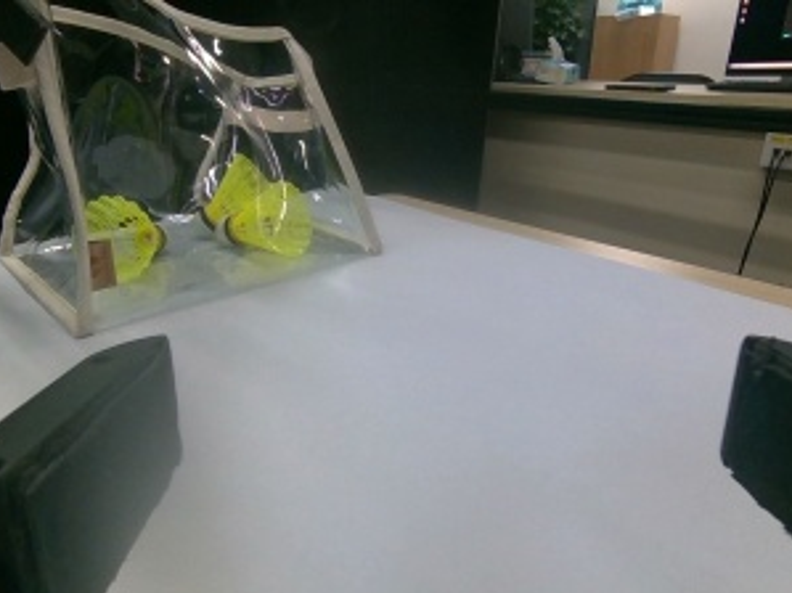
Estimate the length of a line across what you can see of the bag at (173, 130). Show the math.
Actual size ~ 23.8 cm
Endpoints: (24, 172), (320, 90)
Apparent size = sqrt((320 - 24)**2 + (172 - 90)**2) = 307 px
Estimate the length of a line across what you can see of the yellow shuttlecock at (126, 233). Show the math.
Actual size ~ 5.8 cm
Endpoints: (122, 200), (132, 278)
Apparent size = sqrt((132 - 122)**2 + (278 - 200)**2) = 79 px
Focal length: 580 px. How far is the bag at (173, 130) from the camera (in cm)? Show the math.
Depth = focal length * actual size / apparent size = 580 * 23.8 / 307 = 45.0 cm
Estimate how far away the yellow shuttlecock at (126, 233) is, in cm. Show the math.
Depth = focal length * actual size / apparent size = 580 * 5.8 / 79 = 42.6 cm
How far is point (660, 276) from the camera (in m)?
0.445
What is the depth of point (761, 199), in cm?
116.3
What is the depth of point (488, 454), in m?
0.252
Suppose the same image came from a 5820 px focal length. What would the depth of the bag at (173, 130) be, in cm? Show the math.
Depth = focal length * actual size / apparent size = 5820 * 23.8 / 307 = 451.2 cm
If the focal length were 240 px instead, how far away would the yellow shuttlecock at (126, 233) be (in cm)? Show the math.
Depth = focal length * actual size / apparent size = 240 * 5.8 / 79 = 17.6 cm
